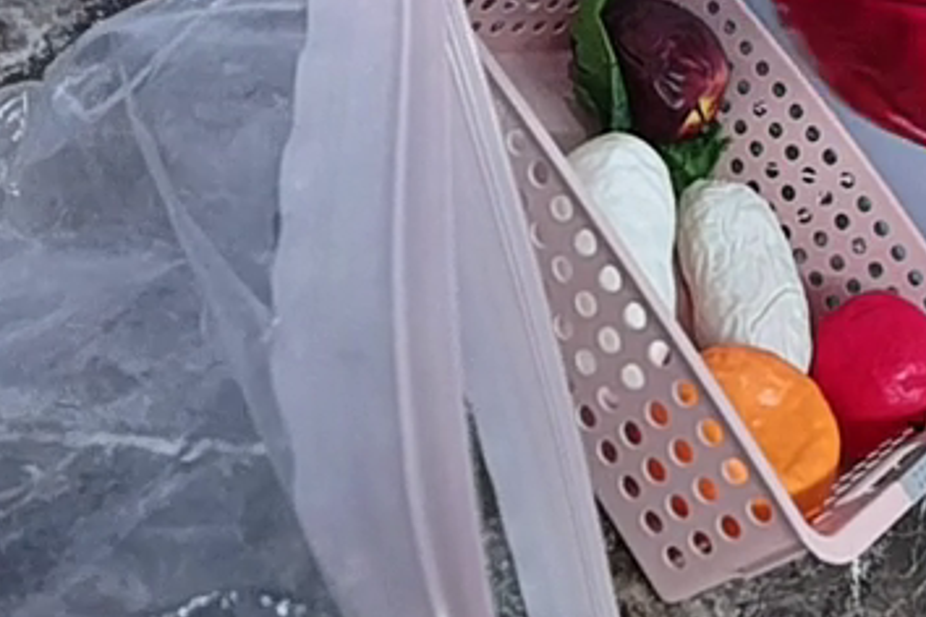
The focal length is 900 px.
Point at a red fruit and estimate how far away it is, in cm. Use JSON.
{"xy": [882, 369], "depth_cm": 37.4}
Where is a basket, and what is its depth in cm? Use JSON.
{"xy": [691, 495], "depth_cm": 29.8}
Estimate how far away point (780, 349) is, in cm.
37.2
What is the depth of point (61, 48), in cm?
29.8
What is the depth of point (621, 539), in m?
0.335
